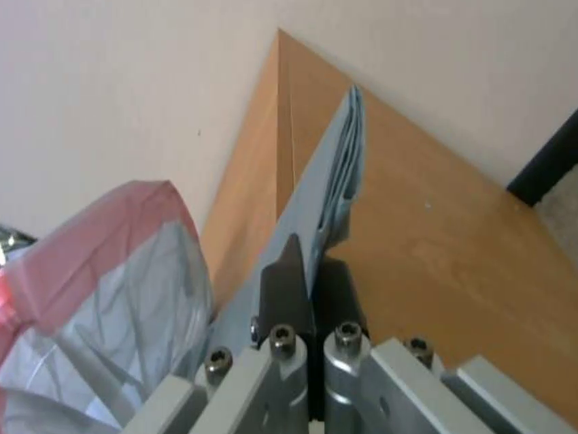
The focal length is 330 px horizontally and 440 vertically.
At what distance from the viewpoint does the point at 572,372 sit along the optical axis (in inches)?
10.87

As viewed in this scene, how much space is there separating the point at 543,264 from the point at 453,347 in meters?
0.28

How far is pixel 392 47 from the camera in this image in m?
0.41

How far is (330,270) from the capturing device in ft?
0.40

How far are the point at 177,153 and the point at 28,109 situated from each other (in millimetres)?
196

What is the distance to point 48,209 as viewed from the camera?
1.646ft

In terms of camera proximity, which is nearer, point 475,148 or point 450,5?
point 450,5

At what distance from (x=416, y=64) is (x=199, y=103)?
0.28 m

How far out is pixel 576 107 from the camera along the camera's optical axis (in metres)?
0.47

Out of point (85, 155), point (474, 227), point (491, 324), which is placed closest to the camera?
point (491, 324)

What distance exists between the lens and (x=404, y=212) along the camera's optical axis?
276mm

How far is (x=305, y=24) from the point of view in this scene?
39.3 cm

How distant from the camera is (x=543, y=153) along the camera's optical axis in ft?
1.63

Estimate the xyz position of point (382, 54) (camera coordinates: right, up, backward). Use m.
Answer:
(0.116, 0.152, -0.416)

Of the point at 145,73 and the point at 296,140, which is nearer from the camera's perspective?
the point at 296,140

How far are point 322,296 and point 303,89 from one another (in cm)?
23.8

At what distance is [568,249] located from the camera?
47.5cm

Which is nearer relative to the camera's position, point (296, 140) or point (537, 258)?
point (296, 140)

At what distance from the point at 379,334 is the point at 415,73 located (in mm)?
336

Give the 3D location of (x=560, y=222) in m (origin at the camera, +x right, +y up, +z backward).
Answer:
(0.397, -0.006, -0.494)

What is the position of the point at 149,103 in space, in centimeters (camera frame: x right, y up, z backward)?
(-18.2, 11.2, -42.7)

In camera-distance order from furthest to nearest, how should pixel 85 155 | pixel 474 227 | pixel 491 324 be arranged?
pixel 85 155
pixel 474 227
pixel 491 324
